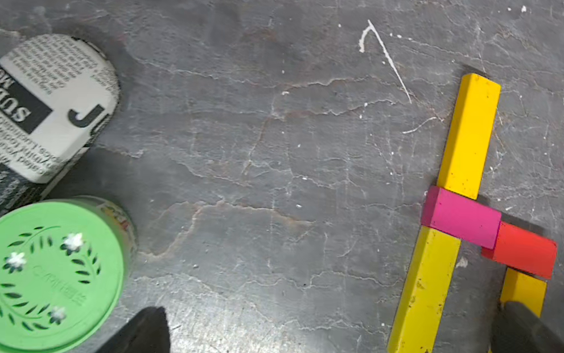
I'd like the distance from the camera to the surface at (x=462, y=328). (Unit: cm) -> 30.7
Along the viewing direction, how far away is the surface at (x=484, y=341) (cm)? -> 31.1
How far is the surface at (x=355, y=181) from me, looking through this camera (cm)? -> 28.5
What depth does the camera see the surface at (x=534, y=339) at (cm)? -> 7.8
From where this photo was taken, how far away is the surface at (x=132, y=143) (cm)? -> 25.9
Estimate the camera's range to the surface at (x=399, y=305). (Unit: cm) -> 29.5
